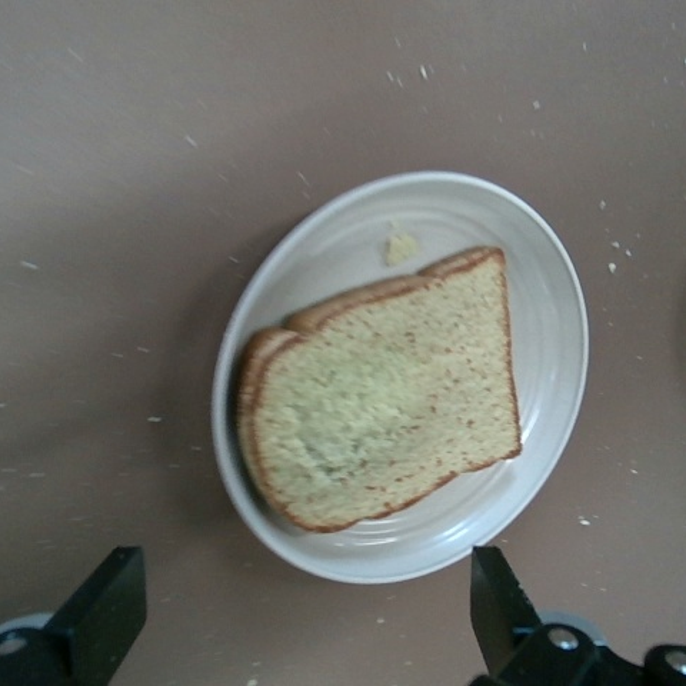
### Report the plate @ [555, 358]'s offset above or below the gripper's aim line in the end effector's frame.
up: 0.046 meters

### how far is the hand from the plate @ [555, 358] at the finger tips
0.190 meters

